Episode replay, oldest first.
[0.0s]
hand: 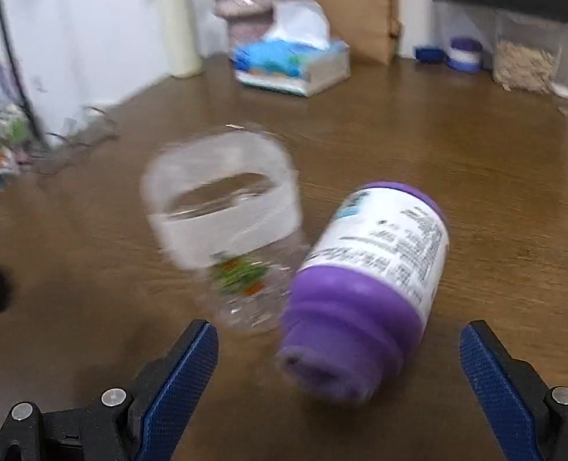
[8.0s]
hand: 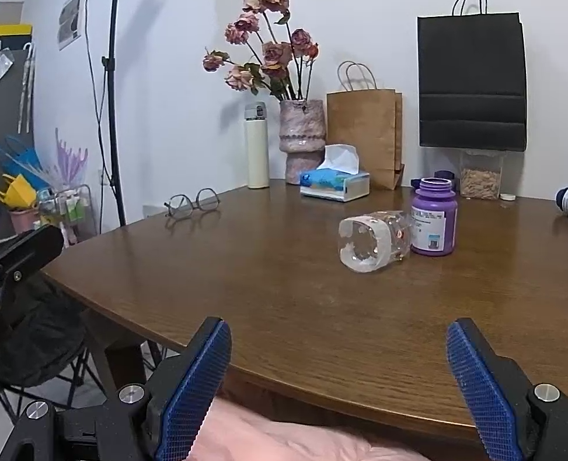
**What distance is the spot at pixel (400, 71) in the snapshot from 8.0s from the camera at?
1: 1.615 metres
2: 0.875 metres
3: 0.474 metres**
2

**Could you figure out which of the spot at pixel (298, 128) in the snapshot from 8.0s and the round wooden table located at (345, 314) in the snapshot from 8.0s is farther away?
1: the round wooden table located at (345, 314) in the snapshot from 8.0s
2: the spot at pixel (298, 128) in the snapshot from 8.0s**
2

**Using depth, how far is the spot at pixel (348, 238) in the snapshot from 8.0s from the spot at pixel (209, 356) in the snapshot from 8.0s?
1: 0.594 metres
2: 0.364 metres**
2

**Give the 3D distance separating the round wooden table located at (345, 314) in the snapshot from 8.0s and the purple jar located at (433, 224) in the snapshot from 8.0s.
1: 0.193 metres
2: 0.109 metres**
1

